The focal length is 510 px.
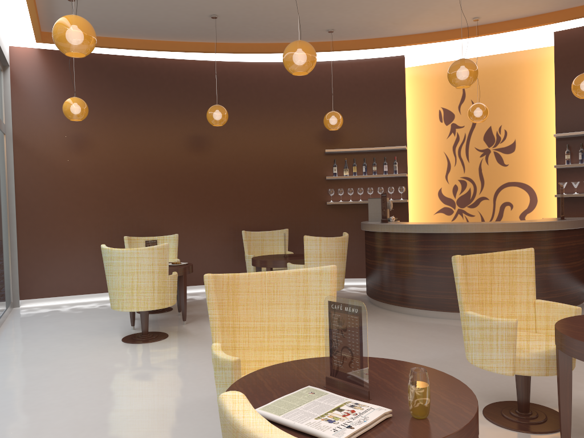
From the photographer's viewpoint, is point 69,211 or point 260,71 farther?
point 260,71

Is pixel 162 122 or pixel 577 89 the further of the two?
pixel 162 122

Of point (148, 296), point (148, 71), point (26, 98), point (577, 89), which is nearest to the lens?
point (148, 296)

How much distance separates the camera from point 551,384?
12.0 ft

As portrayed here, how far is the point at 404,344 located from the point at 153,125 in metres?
5.35

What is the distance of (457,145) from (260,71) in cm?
361

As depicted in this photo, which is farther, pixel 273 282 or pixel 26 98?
pixel 26 98

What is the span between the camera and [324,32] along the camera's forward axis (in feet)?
25.3

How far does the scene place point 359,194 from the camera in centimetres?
841

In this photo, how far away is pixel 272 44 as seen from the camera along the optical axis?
8.16 meters

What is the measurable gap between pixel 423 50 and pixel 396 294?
4.39m

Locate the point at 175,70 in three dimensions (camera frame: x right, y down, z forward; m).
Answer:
(-1.89, -2.40, 8.18)

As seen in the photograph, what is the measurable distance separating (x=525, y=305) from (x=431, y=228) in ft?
8.06

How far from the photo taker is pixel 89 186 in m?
7.76

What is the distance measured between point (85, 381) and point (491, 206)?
6.94 metres

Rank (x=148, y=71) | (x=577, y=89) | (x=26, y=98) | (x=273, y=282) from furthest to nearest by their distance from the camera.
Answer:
(x=148, y=71) > (x=26, y=98) > (x=577, y=89) > (x=273, y=282)

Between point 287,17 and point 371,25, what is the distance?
4.29ft

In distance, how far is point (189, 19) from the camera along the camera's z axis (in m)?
7.05

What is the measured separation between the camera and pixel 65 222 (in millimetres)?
7638

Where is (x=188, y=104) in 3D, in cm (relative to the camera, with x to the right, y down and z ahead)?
(-169, -188, 826)

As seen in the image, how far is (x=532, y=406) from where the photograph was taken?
3264mm

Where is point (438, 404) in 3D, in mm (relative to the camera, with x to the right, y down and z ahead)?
(482, 608, 1662)

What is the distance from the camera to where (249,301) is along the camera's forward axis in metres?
2.76
